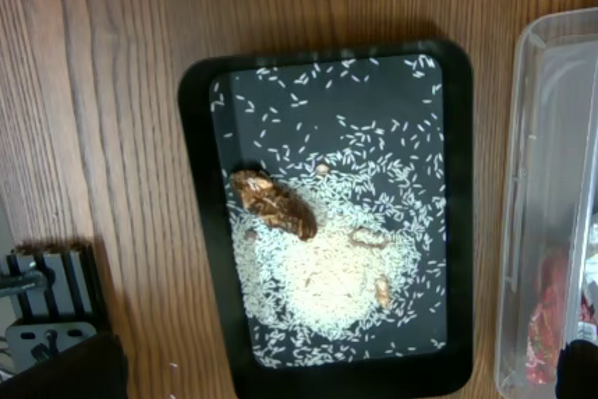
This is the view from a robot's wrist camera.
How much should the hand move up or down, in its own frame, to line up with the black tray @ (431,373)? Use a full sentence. In the gripper's own frame, the black tray's up/down displacement from the approach line is 23.9 cm down.
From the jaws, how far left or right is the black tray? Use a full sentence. In the left-right direction, the black tray is displaced from the claw by 7.5 cm right.
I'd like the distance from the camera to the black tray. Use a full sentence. The range from the camera to the black tray is 39.4 cm.
